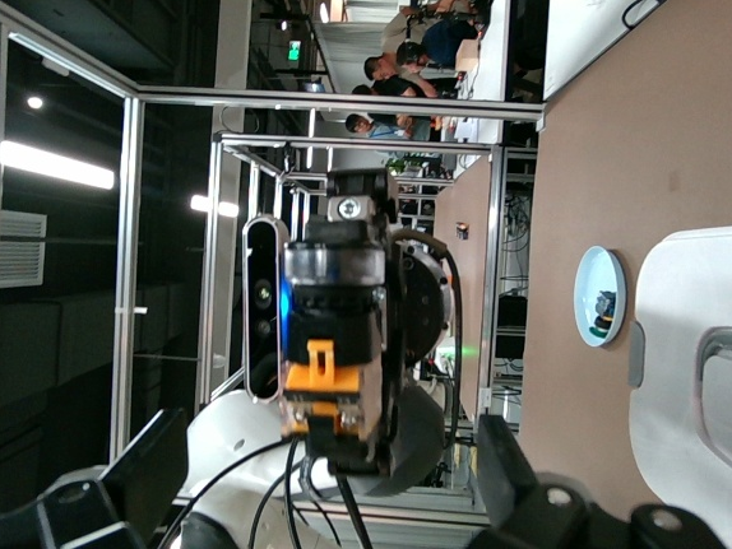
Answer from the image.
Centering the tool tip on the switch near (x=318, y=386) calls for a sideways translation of 0.006 meters left.
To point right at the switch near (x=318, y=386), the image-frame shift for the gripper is up.
